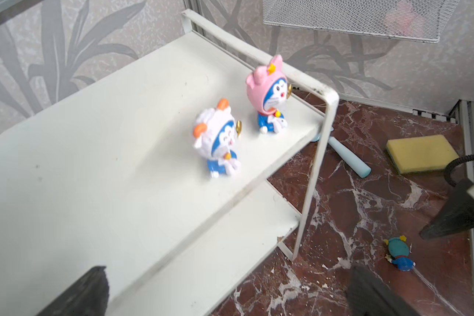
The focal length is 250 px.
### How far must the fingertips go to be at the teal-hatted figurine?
442 millimetres

